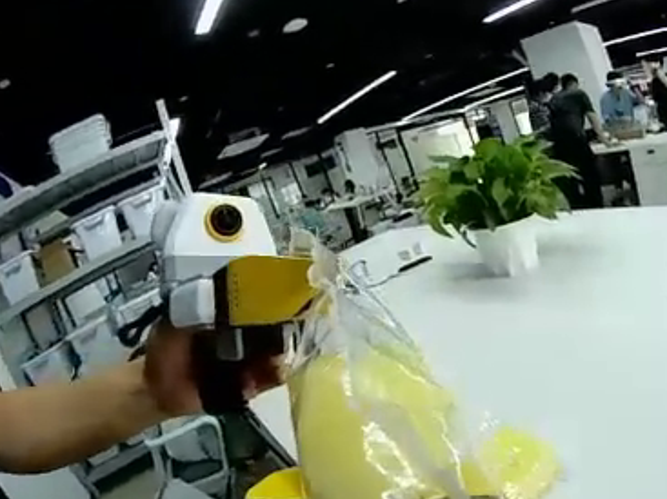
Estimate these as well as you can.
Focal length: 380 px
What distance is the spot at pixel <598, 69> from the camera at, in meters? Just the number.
3.93
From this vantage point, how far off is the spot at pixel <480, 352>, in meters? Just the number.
0.57
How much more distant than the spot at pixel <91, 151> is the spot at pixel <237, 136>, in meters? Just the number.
3.28
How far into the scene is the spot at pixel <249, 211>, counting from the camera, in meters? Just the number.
0.25
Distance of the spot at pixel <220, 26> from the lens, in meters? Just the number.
2.78
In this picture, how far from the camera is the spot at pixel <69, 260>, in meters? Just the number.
1.80
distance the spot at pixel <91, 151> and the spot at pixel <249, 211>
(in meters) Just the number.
2.29
